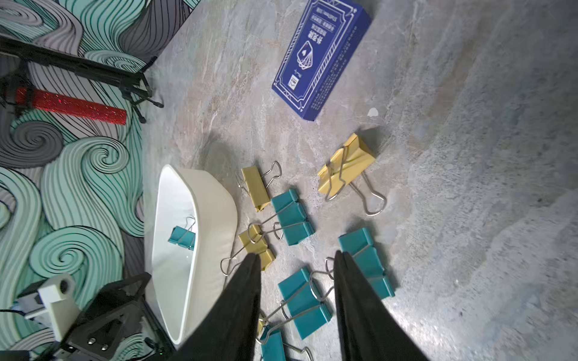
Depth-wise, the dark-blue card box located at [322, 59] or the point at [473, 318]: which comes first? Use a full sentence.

Of the dark-blue card box located at [322, 59] and the point at [473, 318], the shallower in depth is the point at [473, 318].

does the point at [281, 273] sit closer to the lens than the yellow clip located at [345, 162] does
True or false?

False

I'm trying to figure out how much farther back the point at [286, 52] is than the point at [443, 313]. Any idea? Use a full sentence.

Taking the point at [443, 313] as the reference, the point at [286, 52] is farther away by 3.8 inches.

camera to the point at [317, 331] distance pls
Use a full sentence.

The distance between the lens and the point at [317, 331] is 7.8 inches.

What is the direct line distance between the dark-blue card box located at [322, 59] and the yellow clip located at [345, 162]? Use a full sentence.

Measured in 3D, the distance from the dark-blue card box located at [322, 59] to the yellow clip located at [345, 162] is 3.5 inches.

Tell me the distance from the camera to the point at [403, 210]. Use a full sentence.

Along the camera's viewing axis, the point at [403, 210] is 6.0 inches out.

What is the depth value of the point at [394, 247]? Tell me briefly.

The point at [394, 247] is at a depth of 6.1 inches.

